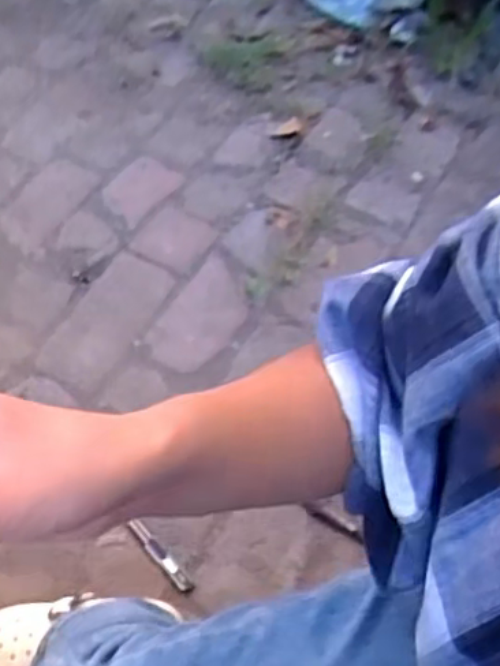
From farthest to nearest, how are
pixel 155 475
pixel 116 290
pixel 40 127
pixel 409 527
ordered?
1. pixel 40 127
2. pixel 116 290
3. pixel 409 527
4. pixel 155 475

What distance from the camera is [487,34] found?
145.3 centimetres

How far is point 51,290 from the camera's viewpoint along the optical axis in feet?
3.90

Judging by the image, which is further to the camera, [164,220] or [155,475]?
[164,220]

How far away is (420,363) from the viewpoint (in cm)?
35.4

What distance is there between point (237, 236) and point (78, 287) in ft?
0.85

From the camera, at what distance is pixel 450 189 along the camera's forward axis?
1.30 m

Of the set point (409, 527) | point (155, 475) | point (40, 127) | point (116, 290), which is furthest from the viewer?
point (40, 127)

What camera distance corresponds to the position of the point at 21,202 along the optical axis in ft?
4.18

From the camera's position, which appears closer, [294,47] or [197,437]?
[197,437]

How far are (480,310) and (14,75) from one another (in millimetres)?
1334

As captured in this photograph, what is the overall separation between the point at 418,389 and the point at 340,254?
89.5 centimetres

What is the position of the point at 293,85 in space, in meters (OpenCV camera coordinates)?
(0.075, -0.446, 1.446)

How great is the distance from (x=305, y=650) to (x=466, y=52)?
1246 millimetres

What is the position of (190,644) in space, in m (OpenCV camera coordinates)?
(-0.037, 0.192, 0.479)

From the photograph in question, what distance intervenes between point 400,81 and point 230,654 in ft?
3.93

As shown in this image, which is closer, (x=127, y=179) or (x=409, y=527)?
(x=409, y=527)

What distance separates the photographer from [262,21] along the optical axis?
150.9 centimetres

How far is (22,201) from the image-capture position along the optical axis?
1.27m

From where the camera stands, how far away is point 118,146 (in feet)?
4.45

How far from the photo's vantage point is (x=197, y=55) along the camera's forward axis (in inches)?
57.63

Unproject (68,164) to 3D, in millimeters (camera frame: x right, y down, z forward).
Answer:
(-303, -281, 1307)

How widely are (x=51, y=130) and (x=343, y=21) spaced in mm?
574
